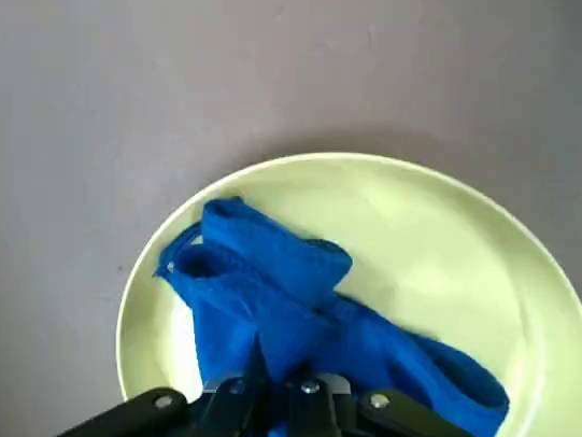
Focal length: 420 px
the blue cloth @ column 275, row 291 depth estimate:
13.6 centimeters
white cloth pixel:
not in the image
line length the surface at column 259, row 267 to the yellow plate @ column 479, row 258:
8.7 centimeters
the surface at column 502, row 76 depth estimate:
14.5 centimeters
